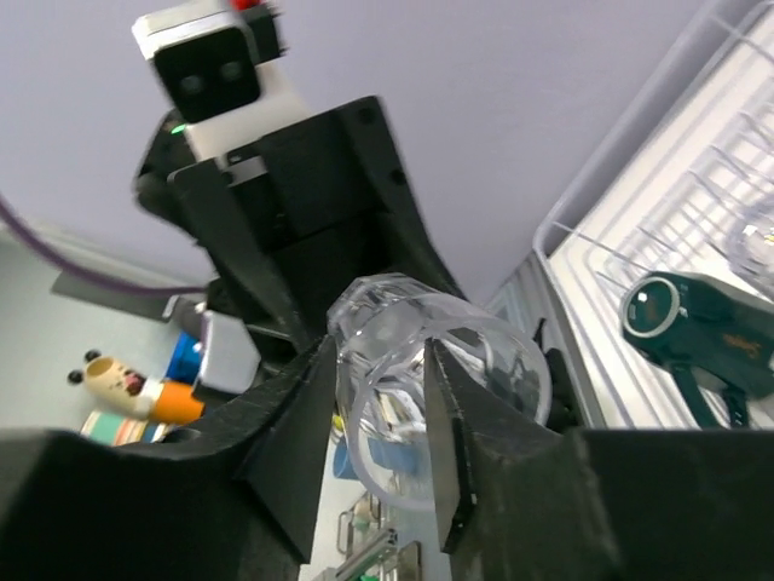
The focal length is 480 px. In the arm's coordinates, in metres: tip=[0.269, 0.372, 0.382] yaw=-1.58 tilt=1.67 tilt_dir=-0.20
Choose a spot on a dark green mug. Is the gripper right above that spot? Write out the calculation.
Dark green mug: pixel (694, 326)
Spot straight below the gripper: (532, 402)
Error right in the picture ≈ -0.007 m (measured parallel to the ground, though from here the point appears right of the landing spot)
Error up in the picture ≈ 0.135 m
Picture right, in the arm's axes = (cos(yaw), sin(yaw)) = (cos(-1.58), sin(-1.58)) = (-0.009, -1.000)
Picture up, in the arm's axes = (-sin(yaw), cos(yaw)) = (1.000, -0.009)
Move = error right × picture right + error up × picture up = -0.007 × (-0.009, -1.000) + 0.135 × (1.000, -0.009) = (0.135, 0.006) m
Goal = tip + move = (0.269, 0.372) + (0.135, 0.006) = (0.404, 0.378) m
Length of the move = √(0.135² + 0.006²) = 0.135 m
Lined up (within 0.02 m)? 0.135 ≥ 0.02, so no
